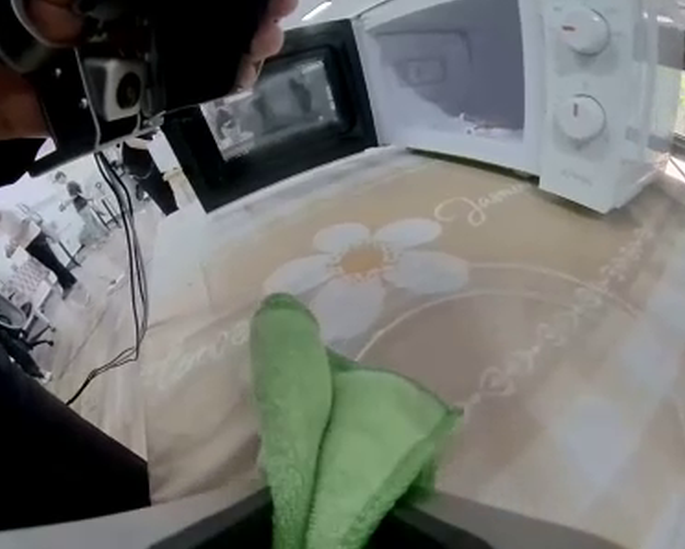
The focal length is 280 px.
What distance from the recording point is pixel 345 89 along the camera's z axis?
1.588 feet

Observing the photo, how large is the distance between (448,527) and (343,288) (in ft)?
0.629

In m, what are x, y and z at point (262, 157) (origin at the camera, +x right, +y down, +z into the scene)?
(-0.139, -0.214, 0.489)

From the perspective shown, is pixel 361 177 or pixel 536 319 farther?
pixel 361 177

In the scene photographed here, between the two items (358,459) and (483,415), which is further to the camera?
(483,415)

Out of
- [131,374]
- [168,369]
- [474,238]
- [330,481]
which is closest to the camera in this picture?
[330,481]

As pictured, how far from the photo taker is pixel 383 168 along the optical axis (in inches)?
18.74

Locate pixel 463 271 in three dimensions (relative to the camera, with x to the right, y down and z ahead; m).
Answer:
(0.096, -0.005, 0.218)

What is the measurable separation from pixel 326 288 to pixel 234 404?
0.399 ft

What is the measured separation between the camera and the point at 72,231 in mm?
3623

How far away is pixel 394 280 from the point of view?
22.6cm

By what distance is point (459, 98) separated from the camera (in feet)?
1.872

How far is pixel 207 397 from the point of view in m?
0.168

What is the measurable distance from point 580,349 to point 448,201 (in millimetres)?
229

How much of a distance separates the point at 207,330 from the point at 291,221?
0.651ft

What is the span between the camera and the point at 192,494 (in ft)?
0.365

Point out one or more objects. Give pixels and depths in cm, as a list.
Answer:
- folded green cloth [326, 446]: 8.4 cm

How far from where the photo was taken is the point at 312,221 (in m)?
0.361
